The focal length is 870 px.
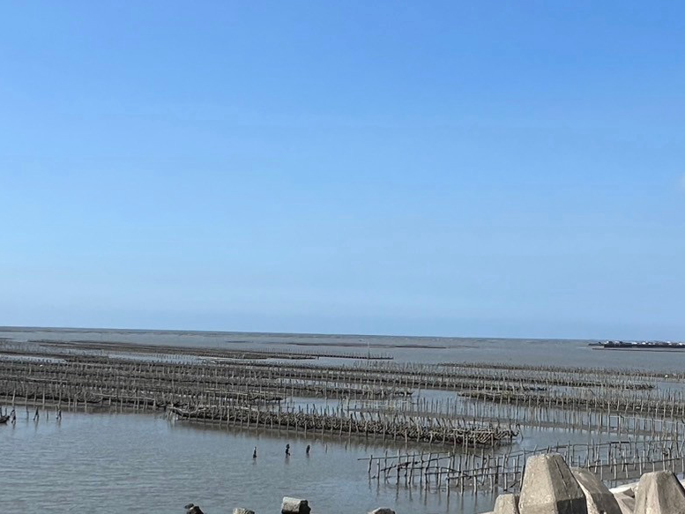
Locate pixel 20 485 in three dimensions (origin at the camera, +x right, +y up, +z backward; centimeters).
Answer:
(-853, -617, -2410)

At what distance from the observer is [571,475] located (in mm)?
7719

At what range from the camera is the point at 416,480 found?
25.7 metres

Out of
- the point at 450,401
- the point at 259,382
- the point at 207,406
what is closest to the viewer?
the point at 207,406

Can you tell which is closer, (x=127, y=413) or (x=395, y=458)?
(x=395, y=458)

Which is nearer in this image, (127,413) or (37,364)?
(127,413)

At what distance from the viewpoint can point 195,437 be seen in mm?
34611

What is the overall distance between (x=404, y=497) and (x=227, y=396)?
84.8ft

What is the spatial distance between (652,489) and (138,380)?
178 ft

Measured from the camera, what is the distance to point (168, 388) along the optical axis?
2106 inches

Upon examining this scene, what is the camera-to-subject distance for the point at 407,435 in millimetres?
33594

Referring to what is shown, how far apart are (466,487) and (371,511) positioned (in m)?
5.36

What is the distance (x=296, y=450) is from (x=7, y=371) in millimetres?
39935

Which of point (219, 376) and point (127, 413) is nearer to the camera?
point (127, 413)

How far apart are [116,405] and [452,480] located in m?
24.6

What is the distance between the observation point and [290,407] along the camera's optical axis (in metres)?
44.1

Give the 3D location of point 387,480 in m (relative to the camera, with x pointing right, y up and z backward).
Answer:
(1.35, -6.72, -25.58)

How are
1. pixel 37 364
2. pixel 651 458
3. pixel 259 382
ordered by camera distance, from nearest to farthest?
pixel 651 458 < pixel 259 382 < pixel 37 364

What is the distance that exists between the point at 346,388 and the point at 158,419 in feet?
55.8

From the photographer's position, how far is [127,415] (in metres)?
42.3

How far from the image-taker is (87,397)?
47.4 metres

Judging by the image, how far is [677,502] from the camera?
759 centimetres

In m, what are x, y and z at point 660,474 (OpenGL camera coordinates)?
(3.03, -2.08, -7.87)
